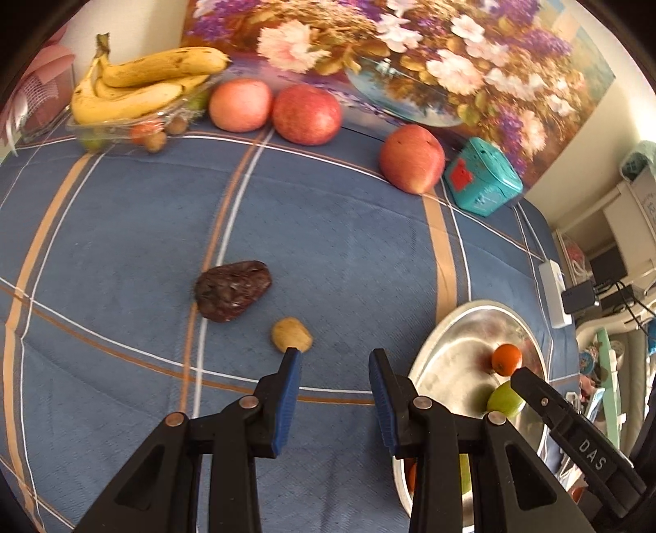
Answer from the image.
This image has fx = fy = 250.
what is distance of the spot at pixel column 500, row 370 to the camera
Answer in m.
0.208 m

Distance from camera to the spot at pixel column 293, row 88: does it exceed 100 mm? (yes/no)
yes

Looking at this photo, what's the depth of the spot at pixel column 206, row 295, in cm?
14.3 cm

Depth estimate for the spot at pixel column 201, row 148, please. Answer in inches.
8.2 in

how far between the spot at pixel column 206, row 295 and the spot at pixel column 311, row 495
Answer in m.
0.160 m

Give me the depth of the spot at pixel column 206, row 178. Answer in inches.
7.7 in

